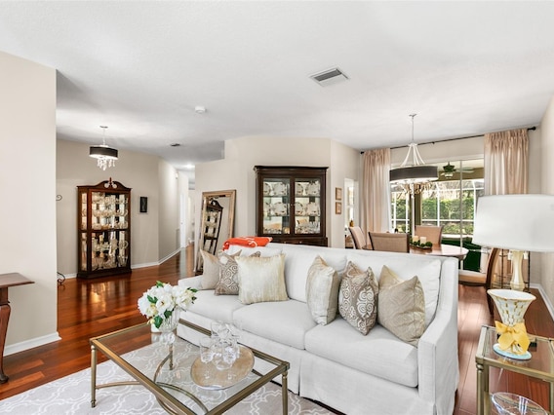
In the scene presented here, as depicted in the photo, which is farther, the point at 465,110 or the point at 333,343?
the point at 465,110

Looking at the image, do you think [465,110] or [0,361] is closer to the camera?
[0,361]

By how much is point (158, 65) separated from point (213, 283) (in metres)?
2.15

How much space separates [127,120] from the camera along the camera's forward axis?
4332 millimetres

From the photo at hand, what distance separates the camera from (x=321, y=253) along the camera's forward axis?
2639 millimetres

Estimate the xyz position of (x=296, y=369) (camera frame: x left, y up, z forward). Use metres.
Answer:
(-0.14, -1.13, 2.05)

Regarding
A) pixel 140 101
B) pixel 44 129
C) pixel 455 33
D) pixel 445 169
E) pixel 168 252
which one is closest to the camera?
pixel 455 33

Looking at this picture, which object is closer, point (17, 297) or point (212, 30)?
point (212, 30)

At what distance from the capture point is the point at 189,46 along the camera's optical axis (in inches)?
95.6

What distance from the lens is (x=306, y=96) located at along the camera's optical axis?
3523 millimetres

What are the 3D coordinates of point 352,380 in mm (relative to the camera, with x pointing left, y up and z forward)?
(-462, -1062, 1813)

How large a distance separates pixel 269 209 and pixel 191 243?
786 centimetres

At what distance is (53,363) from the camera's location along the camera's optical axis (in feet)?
8.02

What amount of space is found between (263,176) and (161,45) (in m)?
2.93

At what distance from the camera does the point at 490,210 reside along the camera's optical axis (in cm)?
170

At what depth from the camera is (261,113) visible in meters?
4.08

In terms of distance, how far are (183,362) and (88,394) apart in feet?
3.13

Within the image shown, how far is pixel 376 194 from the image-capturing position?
643 centimetres

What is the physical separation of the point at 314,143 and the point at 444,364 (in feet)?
14.1

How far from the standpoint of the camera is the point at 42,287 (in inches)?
109

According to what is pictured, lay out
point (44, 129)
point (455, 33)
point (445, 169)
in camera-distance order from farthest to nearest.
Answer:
point (445, 169) > point (44, 129) > point (455, 33)

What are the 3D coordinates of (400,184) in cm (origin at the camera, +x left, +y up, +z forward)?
(-198, 37, 476)

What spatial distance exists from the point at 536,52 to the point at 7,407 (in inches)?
191
